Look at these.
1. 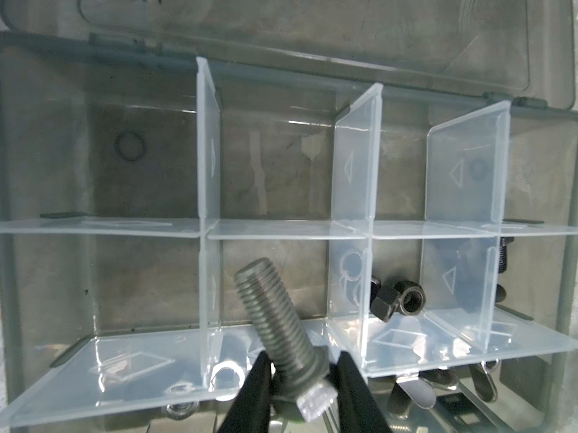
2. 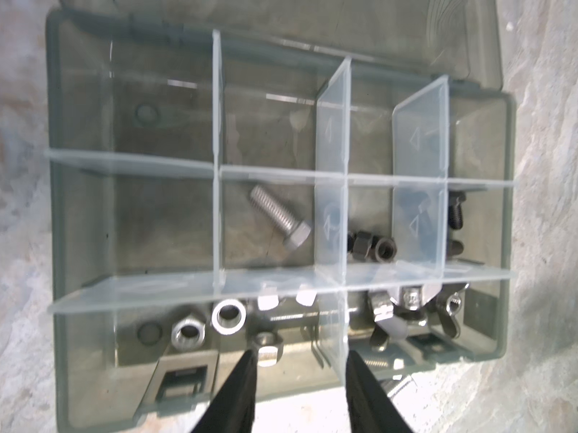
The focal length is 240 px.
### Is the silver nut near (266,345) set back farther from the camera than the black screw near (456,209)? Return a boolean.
False

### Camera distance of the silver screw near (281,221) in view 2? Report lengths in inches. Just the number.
7.1

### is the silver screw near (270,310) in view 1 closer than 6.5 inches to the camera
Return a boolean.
True

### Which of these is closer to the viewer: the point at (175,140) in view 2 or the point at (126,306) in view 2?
point at (126,306) in view 2

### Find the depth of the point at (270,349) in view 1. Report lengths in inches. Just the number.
3.1

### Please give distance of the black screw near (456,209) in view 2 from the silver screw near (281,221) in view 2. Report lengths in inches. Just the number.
6.3

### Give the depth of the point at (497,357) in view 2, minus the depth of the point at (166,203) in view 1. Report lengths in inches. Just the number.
1.3

